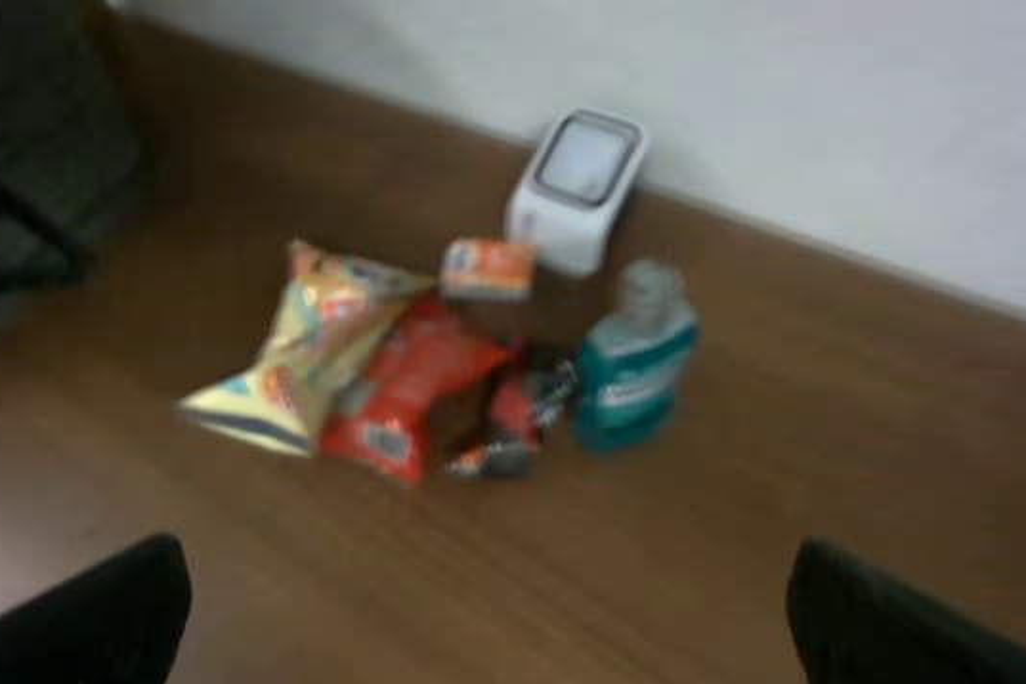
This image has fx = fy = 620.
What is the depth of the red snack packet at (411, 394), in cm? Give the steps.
Physical size ≈ 13.7 cm
Endpoints: (365, 459), (462, 323)
Size in pixels = √((462 − 365)² + (459 − 323)²) = 167 px
Depth = focal length × physical size ÷ size in pixels = 620 × 13.7 ÷ 167 = 50.9 cm
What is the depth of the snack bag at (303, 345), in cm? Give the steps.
Physical size ≈ 17.9 cm
Endpoints: (238, 439), (364, 260)
Size in pixels = √((364 − 238)² + (439 − 260)²) = 219 px
Depth = focal length × physical size ÷ size in pixels = 620 × 17.9 ÷ 219 = 50.7 cm
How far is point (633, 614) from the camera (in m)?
0.410
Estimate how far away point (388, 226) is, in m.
0.628
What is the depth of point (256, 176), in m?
0.688
